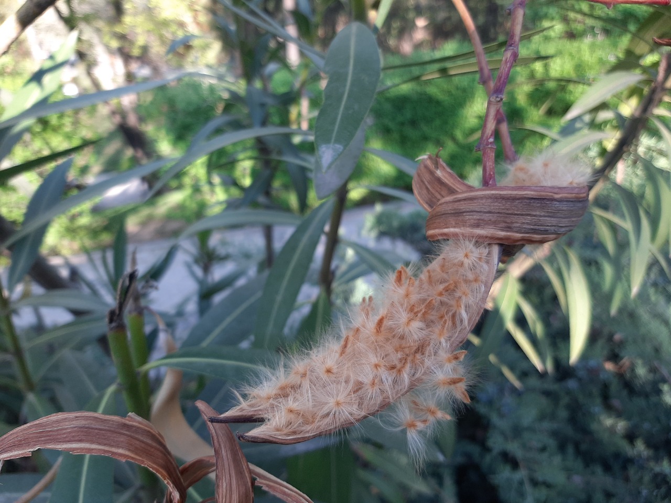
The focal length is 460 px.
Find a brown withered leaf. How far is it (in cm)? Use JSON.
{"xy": [176, 421], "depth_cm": 17.5}
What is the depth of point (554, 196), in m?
0.11
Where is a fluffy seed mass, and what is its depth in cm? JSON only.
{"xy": [383, 356], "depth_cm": 11.6}
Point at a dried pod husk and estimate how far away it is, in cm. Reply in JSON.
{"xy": [508, 215], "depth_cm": 11.3}
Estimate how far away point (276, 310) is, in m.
0.23
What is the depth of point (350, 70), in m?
0.16
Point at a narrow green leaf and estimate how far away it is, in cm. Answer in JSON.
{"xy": [84, 198], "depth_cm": 23.0}
